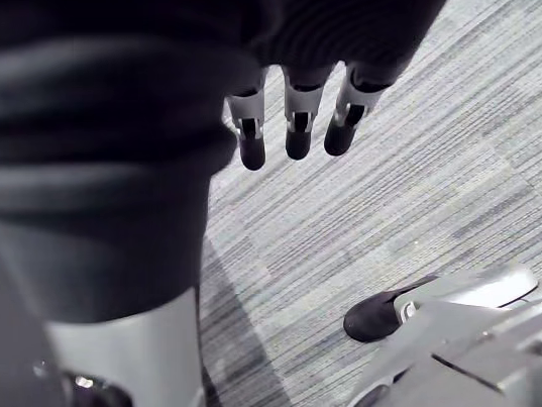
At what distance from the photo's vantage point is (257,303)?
0.667 metres

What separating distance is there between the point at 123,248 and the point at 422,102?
2.293ft

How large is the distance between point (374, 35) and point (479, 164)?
2.056 feet

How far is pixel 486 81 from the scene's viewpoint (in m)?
0.609

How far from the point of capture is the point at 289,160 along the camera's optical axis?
71.2 centimetres

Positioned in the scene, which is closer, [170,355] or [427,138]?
[170,355]

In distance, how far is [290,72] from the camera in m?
0.127

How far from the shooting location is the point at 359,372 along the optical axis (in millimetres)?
567

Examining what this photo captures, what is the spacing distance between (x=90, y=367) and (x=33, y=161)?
0.048 m

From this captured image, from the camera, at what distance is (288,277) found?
2.155 ft

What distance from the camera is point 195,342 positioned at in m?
0.079

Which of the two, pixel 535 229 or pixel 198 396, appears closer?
pixel 198 396

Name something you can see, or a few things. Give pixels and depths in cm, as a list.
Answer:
- grey floor (469, 122): 60.6 cm

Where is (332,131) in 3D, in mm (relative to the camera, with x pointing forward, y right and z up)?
(167, 32, 38)

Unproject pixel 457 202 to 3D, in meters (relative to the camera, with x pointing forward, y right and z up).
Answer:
(0.585, 0.345, 0.001)

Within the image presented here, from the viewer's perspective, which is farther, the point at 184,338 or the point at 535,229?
the point at 535,229

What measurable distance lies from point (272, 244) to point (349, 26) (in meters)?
0.629

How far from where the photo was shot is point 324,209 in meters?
0.661
